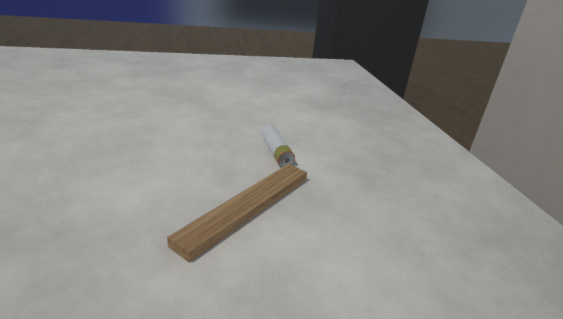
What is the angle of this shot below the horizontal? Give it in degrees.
30°
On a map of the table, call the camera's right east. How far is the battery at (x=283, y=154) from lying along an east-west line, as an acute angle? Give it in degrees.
73°
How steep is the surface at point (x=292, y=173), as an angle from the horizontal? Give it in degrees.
0°
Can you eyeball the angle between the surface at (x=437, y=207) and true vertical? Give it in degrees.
90°
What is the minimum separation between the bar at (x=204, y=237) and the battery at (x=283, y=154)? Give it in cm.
0.5 cm
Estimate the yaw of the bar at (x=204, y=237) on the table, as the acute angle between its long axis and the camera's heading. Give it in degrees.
34°
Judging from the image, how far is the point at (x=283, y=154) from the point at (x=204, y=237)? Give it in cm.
10.3 cm
